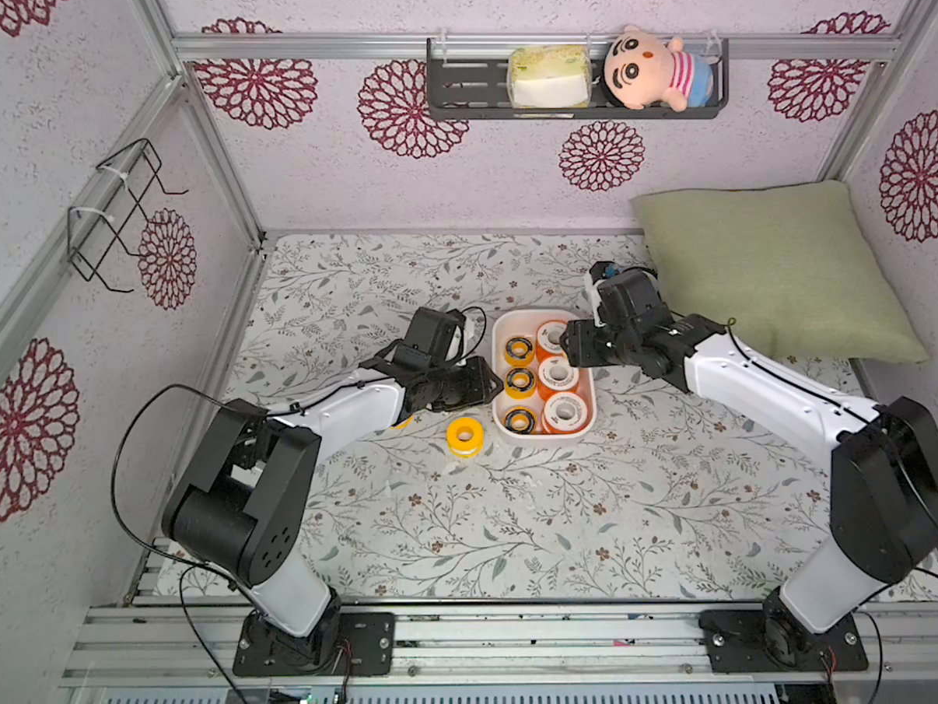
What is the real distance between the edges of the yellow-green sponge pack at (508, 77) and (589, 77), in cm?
12.9
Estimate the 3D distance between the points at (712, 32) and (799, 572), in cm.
78.7
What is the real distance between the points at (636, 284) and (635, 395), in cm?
36.7
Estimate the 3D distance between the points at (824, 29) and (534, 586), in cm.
99.2
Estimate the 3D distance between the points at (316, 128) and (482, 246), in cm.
39.7
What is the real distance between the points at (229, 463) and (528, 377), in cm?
55.9
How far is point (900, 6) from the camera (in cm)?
92.6
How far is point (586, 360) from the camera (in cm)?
79.9
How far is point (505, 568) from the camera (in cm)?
82.0
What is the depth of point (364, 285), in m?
1.157
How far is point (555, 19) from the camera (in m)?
0.939
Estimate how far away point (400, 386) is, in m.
0.659
